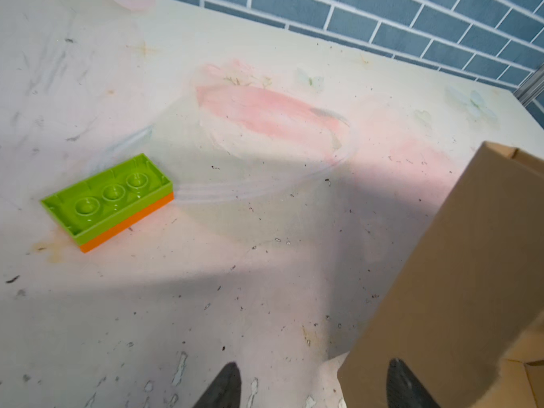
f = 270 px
**After spinning the image a full circle, would the green-and-orange toy brick at (97, 207) lie right or left of centre? Format: JSON**
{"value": "left"}

**Moving sideways, through which edge could the green-and-orange toy brick at (97, 207) leave the frame only after the longer trip: left or right? Format: JSON**
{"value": "right"}

